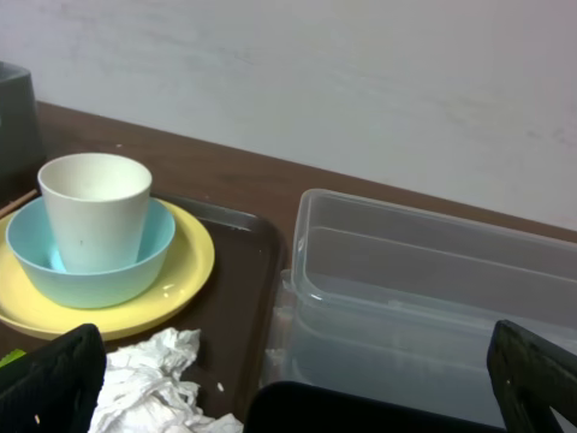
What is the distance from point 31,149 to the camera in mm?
455

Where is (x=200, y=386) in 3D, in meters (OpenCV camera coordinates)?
(-0.059, 0.113, 0.259)

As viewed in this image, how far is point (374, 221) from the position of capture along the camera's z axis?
12.80 inches

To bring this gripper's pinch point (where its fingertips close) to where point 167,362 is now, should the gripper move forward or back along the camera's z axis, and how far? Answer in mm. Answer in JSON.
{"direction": "forward", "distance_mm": 148}

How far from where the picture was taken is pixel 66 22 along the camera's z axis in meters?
0.55

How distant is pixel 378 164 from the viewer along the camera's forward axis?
23.58 inches

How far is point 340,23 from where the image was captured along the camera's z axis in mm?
510

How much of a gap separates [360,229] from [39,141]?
1.301ft

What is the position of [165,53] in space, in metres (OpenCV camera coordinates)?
(-0.177, -0.234, 0.557)

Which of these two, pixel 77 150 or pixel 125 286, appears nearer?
pixel 125 286

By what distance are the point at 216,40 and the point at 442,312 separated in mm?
450

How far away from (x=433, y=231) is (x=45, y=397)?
0.996ft

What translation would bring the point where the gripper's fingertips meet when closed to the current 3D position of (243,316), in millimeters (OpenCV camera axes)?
(-36, 47, 223)

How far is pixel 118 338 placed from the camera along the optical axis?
275 millimetres

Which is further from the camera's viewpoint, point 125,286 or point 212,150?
point 212,150

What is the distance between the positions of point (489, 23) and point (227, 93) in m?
0.36

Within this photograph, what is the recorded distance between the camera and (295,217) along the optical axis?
47.4 cm

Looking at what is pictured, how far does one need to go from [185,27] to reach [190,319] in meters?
0.42

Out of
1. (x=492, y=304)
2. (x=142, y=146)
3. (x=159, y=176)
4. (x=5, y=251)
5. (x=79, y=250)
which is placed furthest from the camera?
(x=142, y=146)

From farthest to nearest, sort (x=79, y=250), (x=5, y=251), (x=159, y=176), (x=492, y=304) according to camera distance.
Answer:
(x=159, y=176) > (x=492, y=304) > (x=5, y=251) > (x=79, y=250)

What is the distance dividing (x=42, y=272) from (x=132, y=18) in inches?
16.62

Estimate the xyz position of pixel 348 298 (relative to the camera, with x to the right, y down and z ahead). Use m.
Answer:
(0.033, 0.046, 0.217)

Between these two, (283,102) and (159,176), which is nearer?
(159,176)

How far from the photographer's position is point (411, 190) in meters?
0.61

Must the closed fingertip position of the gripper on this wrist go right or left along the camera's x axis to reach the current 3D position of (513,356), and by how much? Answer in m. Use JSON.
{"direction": "right", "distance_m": 0.047}

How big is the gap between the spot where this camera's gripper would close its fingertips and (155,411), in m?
0.16

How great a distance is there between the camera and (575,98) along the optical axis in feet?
1.70
